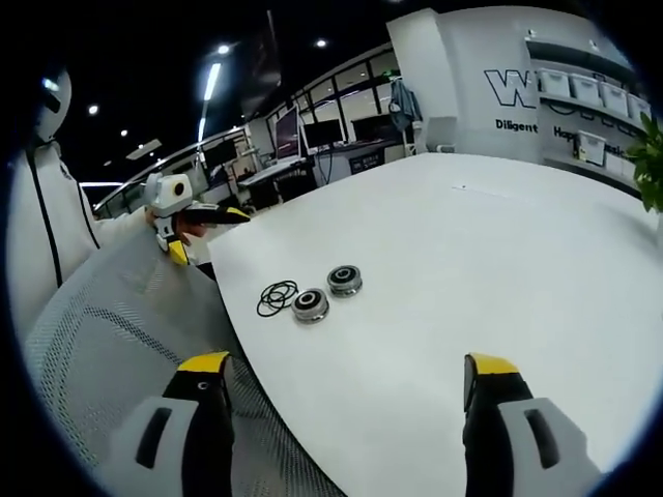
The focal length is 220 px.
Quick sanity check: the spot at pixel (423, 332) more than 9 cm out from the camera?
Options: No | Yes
Yes
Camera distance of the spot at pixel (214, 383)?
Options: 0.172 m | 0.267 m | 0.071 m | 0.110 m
0.071 m
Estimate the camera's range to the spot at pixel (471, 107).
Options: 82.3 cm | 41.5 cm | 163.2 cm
163.2 cm
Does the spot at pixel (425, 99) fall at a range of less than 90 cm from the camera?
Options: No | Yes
No
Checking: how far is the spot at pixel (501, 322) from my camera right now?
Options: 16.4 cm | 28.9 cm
16.4 cm
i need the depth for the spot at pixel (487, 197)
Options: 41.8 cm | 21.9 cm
41.8 cm
